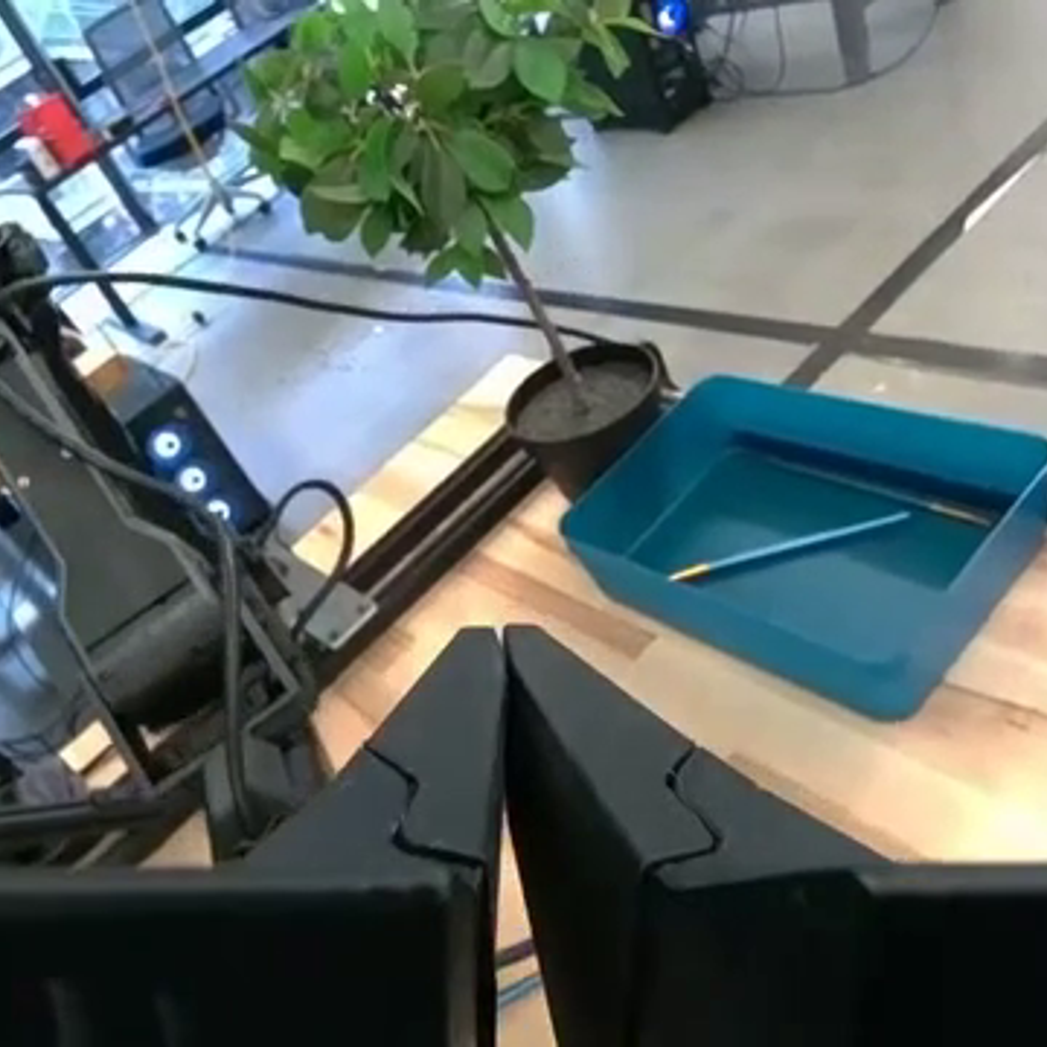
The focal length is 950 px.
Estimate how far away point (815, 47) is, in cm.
318.4
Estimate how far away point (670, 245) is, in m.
2.857
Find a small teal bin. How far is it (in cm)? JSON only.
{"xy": [775, 463], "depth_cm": 70.5}
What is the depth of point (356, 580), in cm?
79.7
